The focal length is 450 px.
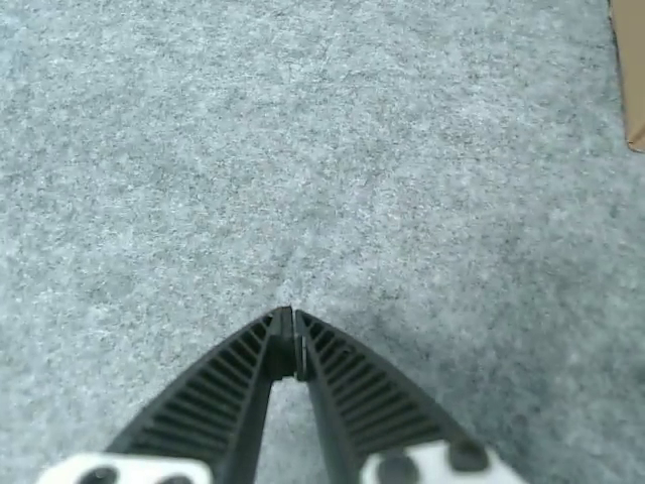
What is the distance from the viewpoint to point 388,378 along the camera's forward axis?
98 millimetres

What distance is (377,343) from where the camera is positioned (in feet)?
0.548

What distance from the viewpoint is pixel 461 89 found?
214 millimetres

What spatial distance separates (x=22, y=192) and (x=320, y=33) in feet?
0.517

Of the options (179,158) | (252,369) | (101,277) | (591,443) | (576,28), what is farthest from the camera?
(576,28)

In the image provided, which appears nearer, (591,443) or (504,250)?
(591,443)

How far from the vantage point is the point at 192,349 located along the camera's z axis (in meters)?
0.167

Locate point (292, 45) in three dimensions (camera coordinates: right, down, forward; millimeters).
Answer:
(-14, -98, 228)

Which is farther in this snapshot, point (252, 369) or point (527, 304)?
point (527, 304)

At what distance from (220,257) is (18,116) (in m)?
0.125

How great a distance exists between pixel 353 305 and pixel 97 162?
0.425 feet

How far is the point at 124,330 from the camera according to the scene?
0.561 feet

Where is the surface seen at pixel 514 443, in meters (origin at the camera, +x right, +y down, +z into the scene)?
(0.065, 0.067, 0.153)

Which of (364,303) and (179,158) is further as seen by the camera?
(179,158)

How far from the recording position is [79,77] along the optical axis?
22.3cm

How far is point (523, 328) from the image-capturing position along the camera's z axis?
16.8cm

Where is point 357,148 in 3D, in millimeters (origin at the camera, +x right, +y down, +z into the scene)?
(16, -41, 201)

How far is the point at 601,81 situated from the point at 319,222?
15.1cm

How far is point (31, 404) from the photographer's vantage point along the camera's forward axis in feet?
0.528

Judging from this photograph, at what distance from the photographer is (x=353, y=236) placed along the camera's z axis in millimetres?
185

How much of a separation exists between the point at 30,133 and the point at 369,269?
0.167m

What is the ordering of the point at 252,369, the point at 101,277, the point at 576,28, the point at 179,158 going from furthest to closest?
1. the point at 576,28
2. the point at 179,158
3. the point at 101,277
4. the point at 252,369

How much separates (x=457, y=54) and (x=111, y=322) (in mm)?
196
